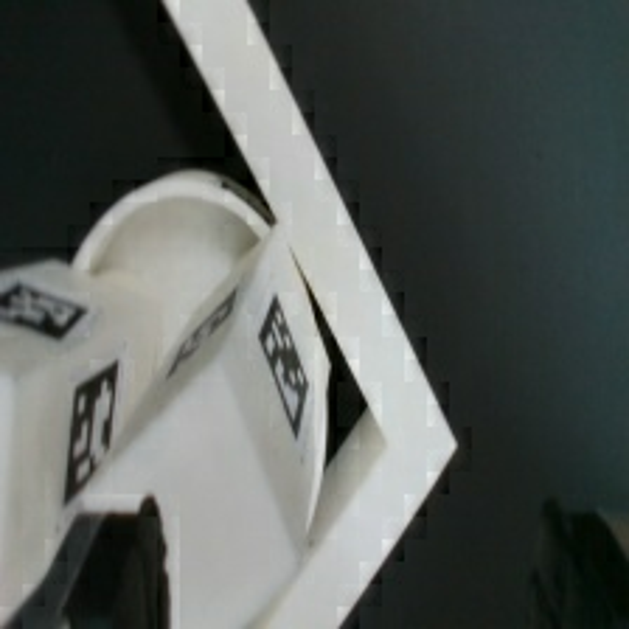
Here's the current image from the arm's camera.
> Please tell me the depth of point (419, 195) as seen from the camera.
approx. 19.1 cm
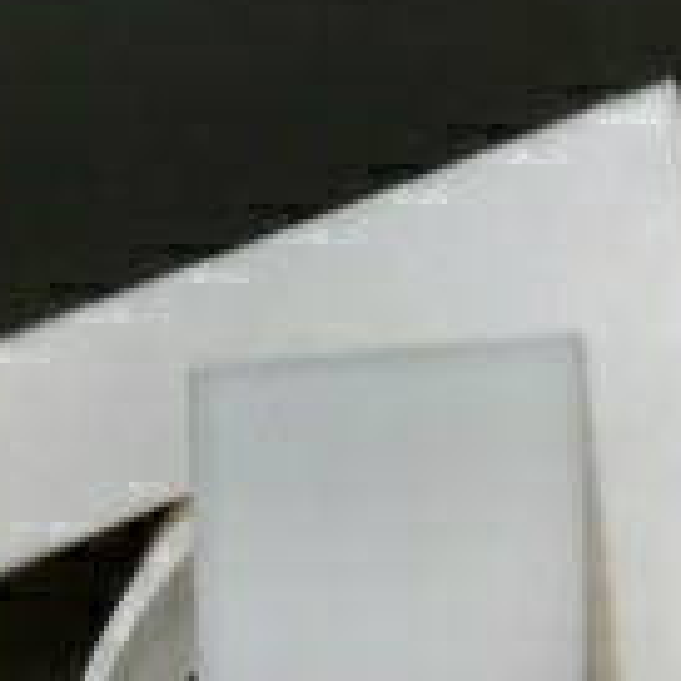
> Please tell me the depth of point (191, 7) as seen from the camera.
approx. 15.2 cm
